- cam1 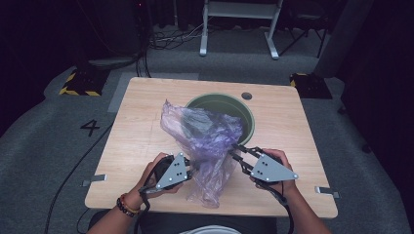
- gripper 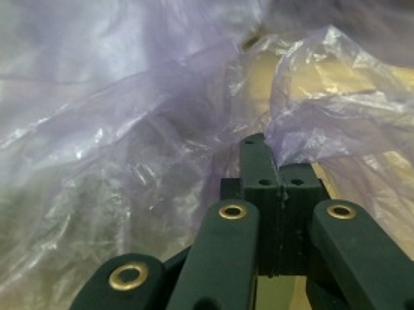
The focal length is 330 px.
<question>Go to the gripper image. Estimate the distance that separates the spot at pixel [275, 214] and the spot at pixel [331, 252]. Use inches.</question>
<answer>0.8 inches.</answer>
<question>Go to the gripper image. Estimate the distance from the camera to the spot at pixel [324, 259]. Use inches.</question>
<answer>3.0 inches.</answer>
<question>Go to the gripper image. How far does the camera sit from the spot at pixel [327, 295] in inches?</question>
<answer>2.9 inches.</answer>
